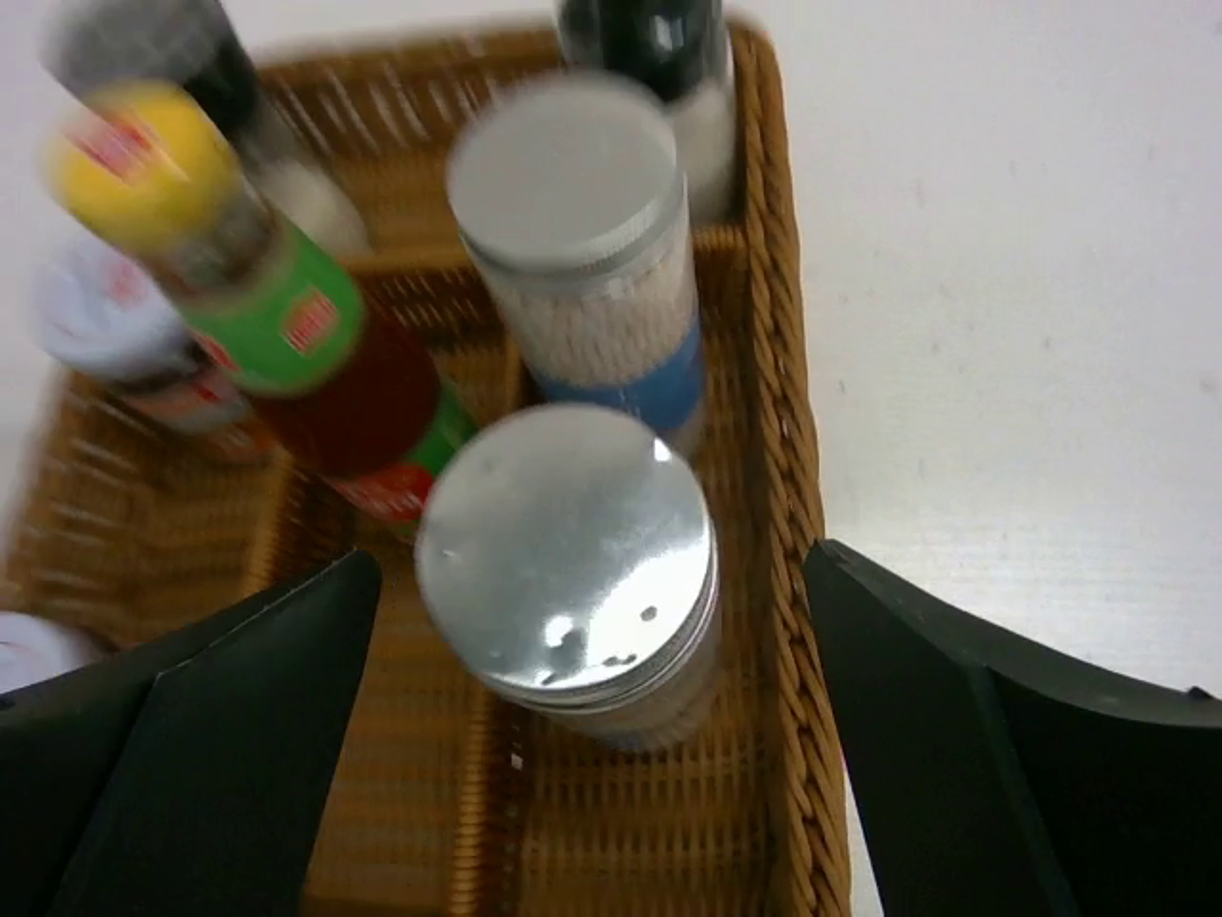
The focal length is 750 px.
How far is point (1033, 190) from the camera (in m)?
0.345
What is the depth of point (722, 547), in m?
0.291
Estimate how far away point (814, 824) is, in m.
0.207
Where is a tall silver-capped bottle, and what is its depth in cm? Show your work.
Pixel: (564, 545)
Edges: (417, 575), (718, 575)
Size in the image = 718 - 417 = 301 px
Physical size ≈ 5.7 cm
Distance from the camera = focal length · physical size / size in the image = 750 · 5.7 / 301 = 14.2 cm
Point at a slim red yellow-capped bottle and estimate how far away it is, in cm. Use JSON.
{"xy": [316, 354], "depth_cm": 18.8}
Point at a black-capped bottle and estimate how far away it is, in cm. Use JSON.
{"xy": [650, 42], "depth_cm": 24.6}
